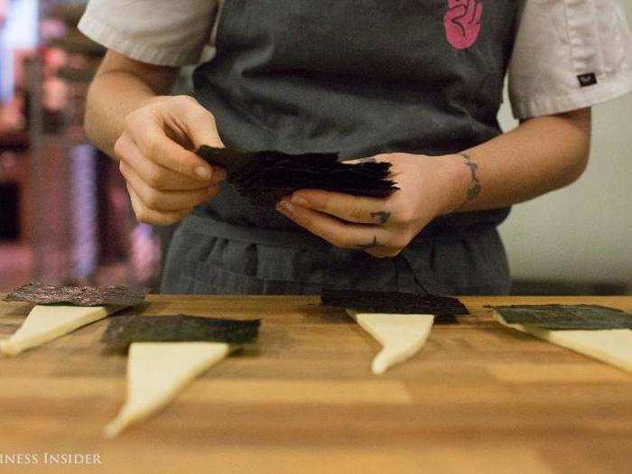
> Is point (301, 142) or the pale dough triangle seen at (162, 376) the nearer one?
the pale dough triangle seen at (162, 376)
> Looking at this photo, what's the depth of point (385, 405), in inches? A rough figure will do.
about 30 in
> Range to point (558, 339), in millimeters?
about 925 mm
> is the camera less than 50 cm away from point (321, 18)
no
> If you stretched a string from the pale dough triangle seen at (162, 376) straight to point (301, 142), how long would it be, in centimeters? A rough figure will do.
about 44 cm
